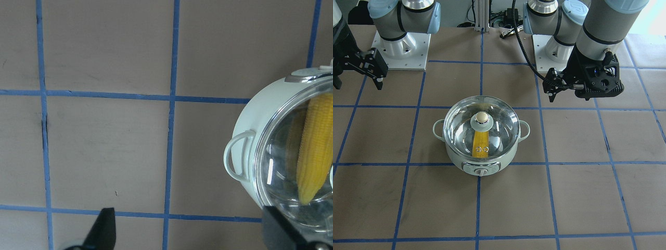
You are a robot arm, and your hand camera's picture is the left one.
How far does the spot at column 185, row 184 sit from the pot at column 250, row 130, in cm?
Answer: 19.1 cm.
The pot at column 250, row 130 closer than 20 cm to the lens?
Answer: No.
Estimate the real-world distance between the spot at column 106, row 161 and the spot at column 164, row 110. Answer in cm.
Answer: 15.2 cm.
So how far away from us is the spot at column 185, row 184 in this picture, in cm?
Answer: 47.4 cm.
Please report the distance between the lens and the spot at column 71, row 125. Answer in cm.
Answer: 45.7 cm.
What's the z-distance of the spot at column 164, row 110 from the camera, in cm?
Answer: 44.8 cm.
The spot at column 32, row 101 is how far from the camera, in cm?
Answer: 45.1 cm.
